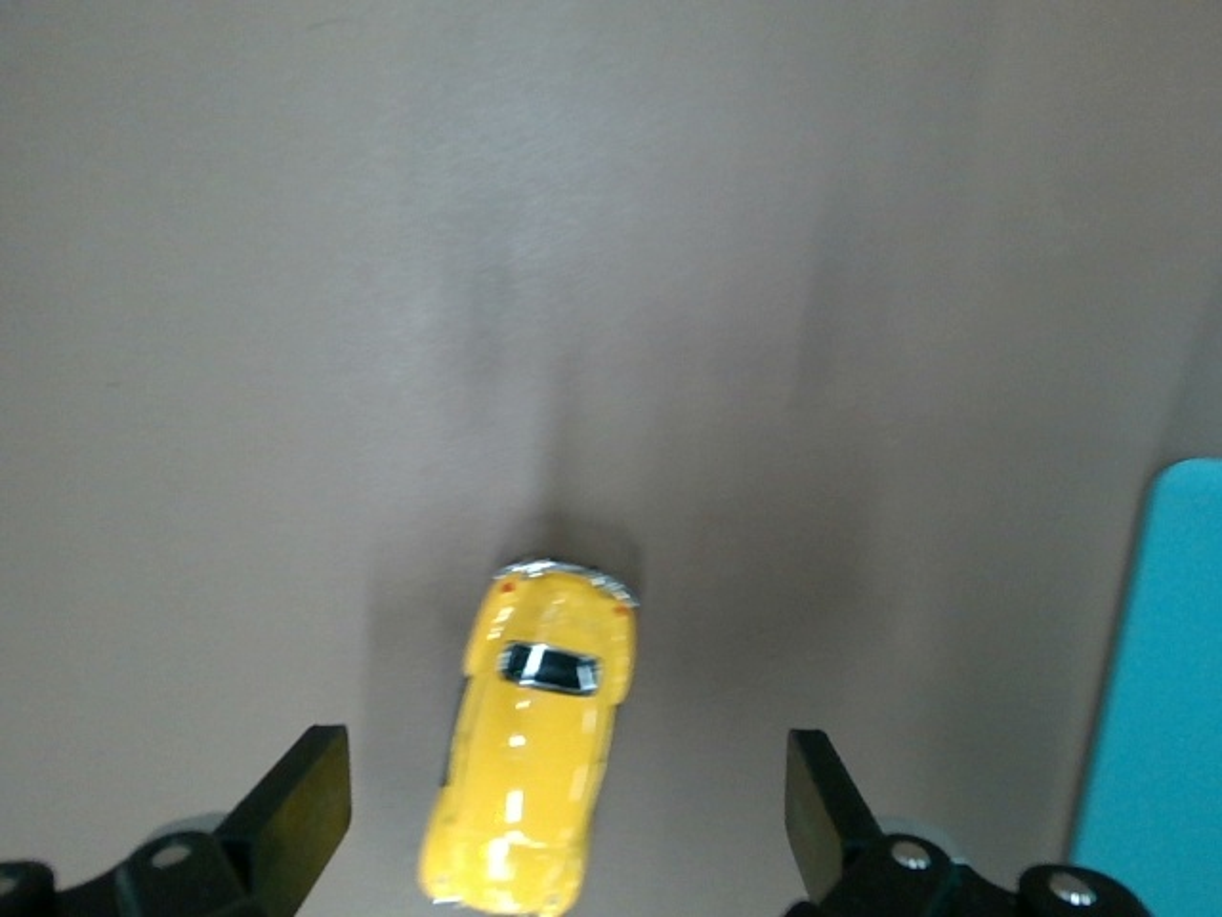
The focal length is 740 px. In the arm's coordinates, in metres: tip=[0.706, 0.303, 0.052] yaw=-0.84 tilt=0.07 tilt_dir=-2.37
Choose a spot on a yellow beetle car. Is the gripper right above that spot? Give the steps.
Yellow beetle car: pixel (548, 660)
Spot straight below the gripper: (577, 680)
Gap right in the image ≈ -0.008 m
Gap up in the image ≈ 0.005 m
Image right, in the arm's axes = (cos(yaw), sin(yaw)) = (cos(-0.84), sin(-0.84)) = (0.667, -0.745)
Image up, in the arm's axes = (-sin(yaw), cos(yaw)) = (0.745, 0.667)
Move = gap right * image right + gap up * image up = -0.008 * (0.667, -0.745) + 0.005 * (0.745, 0.667) = (-0.002, 0.009) m
New position = tip + move = (0.706, 0.303) + (-0.002, 0.009) = (0.704, 0.312) m
Distance to move = sqrt((-0.002)^2 + 0.009^2) = 0.009 m
Lined up (within 0.02 m)? 0.009 < 0.02, so yes
